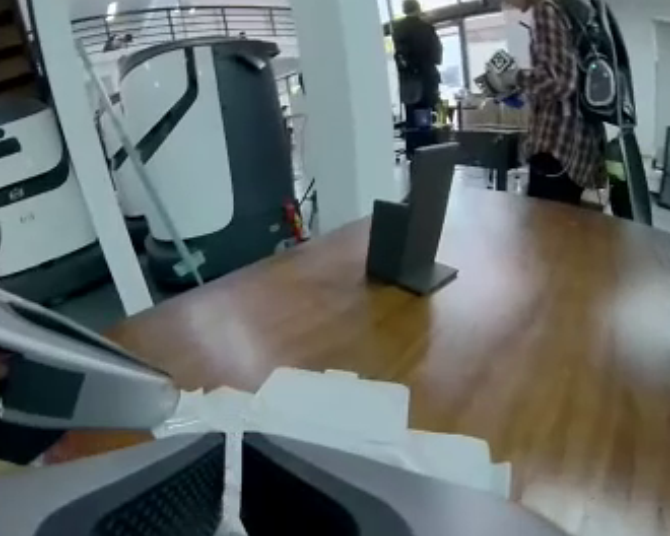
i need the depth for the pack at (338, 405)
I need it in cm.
Around 17.4 cm.
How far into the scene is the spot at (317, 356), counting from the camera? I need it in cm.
Close to 27.7 cm.
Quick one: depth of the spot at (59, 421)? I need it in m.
I'd say 0.070 m.
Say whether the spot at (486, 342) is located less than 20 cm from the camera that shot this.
no
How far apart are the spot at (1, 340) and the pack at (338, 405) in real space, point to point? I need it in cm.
16.8 cm or so.
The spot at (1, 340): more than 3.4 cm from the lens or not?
yes
